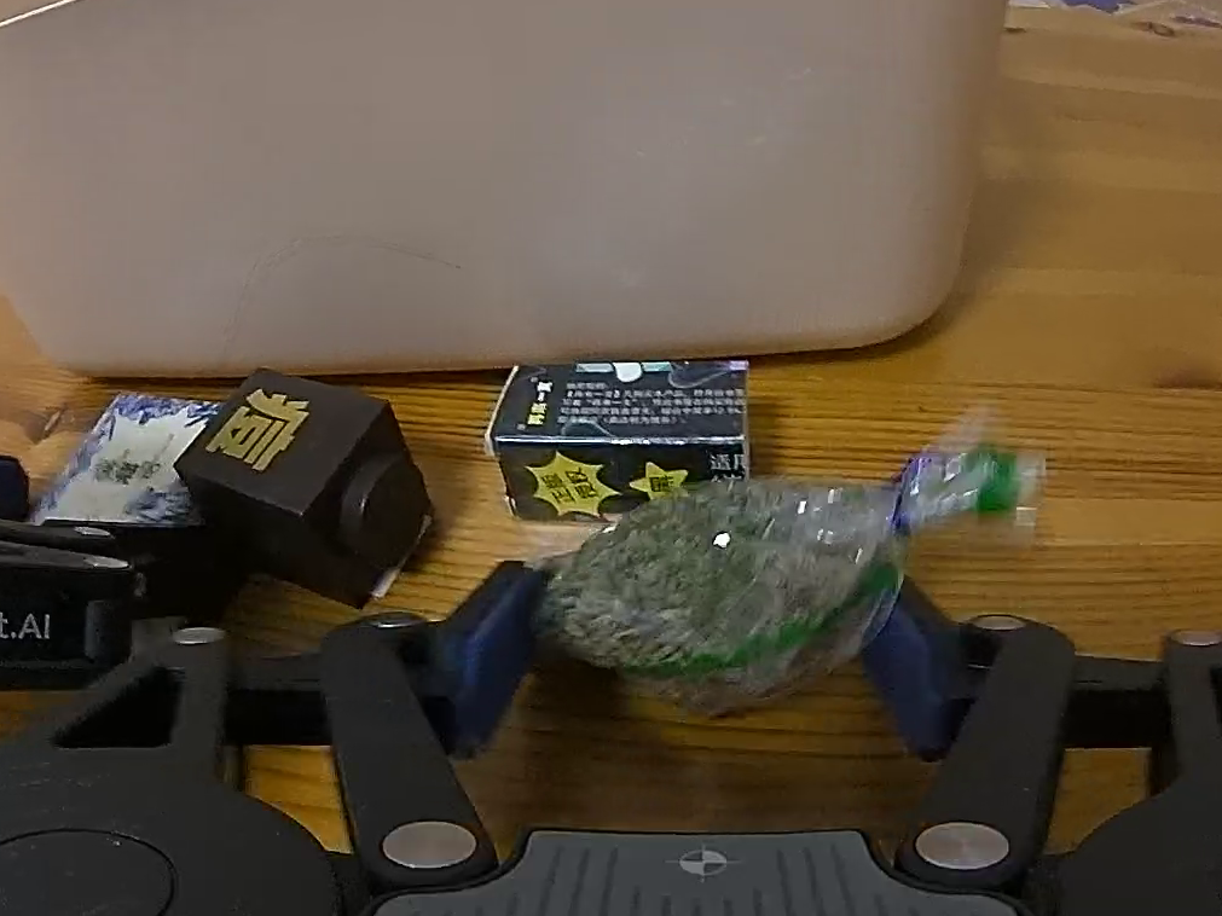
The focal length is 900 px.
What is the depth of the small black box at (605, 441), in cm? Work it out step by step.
True span ≈ 5.1 cm
Edge pixels: (489, 445), (748, 437)
Span in pixels = √((748 - 489)² + (445 - 437)²) = 259 px
Depth = focal length × true span / span in pixels = 900 × 5.1 / 259 = 17.7 cm
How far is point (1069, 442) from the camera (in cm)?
19.3
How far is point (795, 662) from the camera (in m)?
0.11
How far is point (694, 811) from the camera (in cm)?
13.8
